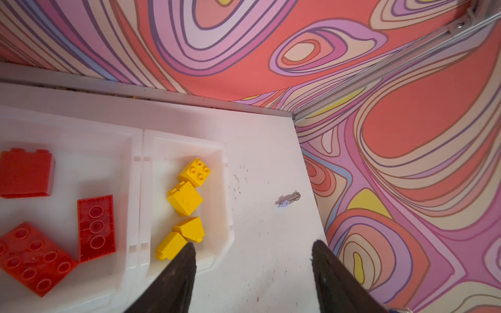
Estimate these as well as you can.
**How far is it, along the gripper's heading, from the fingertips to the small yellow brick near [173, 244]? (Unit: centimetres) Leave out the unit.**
10.0

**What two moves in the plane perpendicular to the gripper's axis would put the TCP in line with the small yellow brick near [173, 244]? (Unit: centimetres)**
left 10.7, down 12.4

